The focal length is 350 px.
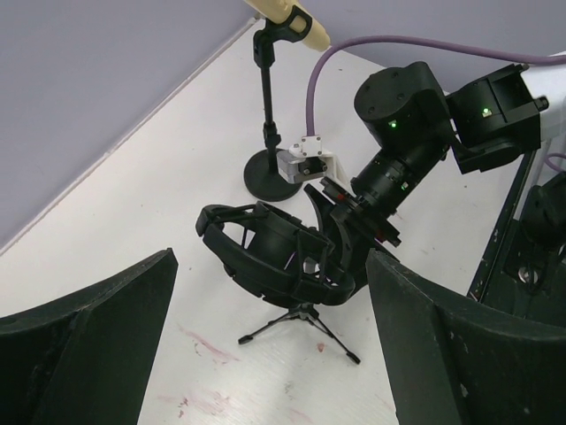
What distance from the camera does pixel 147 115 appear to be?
2.463 feet

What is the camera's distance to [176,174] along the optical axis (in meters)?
0.677

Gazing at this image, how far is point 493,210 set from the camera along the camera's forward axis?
63.1cm

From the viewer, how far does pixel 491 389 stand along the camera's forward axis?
0.204 ft

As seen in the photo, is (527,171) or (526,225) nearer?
(526,225)

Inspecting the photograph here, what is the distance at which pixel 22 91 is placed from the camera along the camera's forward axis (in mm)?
524

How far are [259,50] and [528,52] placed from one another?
582mm

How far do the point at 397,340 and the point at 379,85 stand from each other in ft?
0.881

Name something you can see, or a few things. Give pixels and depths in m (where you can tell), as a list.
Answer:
- round-base stand (270, 177): 0.650 m
- shock mount (274, 252)

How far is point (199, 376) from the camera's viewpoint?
1.660 feet

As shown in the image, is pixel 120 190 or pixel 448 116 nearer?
pixel 448 116

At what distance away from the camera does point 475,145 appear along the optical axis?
322 mm

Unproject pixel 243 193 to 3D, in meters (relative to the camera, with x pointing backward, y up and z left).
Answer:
(-0.654, 0.044, 0.079)

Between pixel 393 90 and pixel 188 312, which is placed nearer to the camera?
pixel 393 90

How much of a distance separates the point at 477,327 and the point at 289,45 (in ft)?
2.964

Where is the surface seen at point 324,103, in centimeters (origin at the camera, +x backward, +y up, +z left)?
(-76.1, 24.9, -8.5)

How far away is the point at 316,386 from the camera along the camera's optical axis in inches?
19.61

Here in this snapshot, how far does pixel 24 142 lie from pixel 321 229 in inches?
20.18
